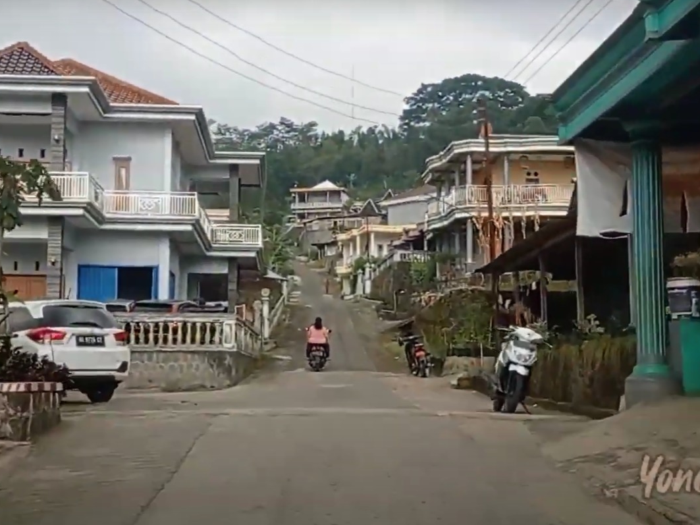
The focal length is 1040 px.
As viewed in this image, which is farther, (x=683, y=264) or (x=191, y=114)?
(x=191, y=114)

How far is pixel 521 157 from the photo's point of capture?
43.1 metres

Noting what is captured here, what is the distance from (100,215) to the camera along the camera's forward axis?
94.5 ft

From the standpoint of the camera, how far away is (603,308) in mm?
22586

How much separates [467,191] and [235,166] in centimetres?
1095

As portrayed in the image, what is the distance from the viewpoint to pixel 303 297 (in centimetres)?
6185

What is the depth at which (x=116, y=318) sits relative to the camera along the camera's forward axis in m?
22.0

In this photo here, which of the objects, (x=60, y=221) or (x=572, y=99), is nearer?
(x=572, y=99)

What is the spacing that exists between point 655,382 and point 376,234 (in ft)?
195

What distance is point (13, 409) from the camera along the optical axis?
10129mm

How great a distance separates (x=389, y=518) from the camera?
6.89 meters

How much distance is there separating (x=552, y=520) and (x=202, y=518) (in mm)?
2291

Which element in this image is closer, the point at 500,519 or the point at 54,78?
the point at 500,519

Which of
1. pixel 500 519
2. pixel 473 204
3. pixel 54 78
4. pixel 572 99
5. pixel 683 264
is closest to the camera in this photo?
pixel 500 519

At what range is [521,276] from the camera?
1237 inches

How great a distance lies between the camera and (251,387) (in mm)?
22114

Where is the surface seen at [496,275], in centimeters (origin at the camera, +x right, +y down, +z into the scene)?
(391, 35, 2808)

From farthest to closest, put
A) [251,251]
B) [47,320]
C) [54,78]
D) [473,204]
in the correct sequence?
[473,204], [251,251], [54,78], [47,320]

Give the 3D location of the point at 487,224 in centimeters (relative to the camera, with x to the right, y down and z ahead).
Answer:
(513, -140, 3931)

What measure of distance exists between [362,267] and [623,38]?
52875 millimetres

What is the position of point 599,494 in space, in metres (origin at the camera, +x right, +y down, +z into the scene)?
(1.84, 1.72, 7.84)

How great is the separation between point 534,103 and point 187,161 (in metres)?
28.5

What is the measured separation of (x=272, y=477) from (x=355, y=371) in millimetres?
21259
